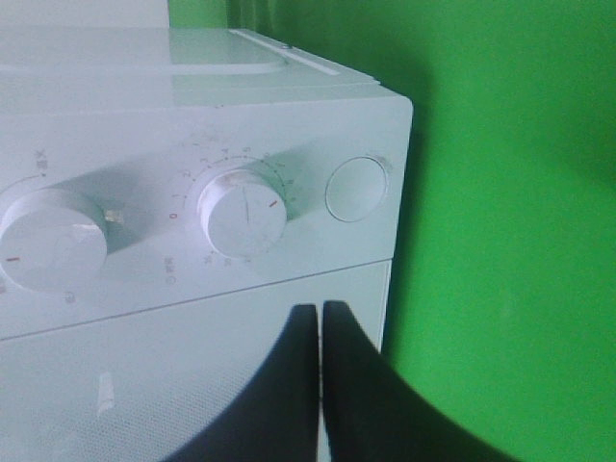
Question: will need to grip the round button, how wide is it
(in inches)
Answer: 1.4 inches.

Question: Compute the norm of the vector from the timer knob at [243, 211] to the round button at [356, 188]. (in inches)
Answer: 2.6 inches.

Question: The round button and the timer knob: which of them is farther from the lens?
Answer: The round button.

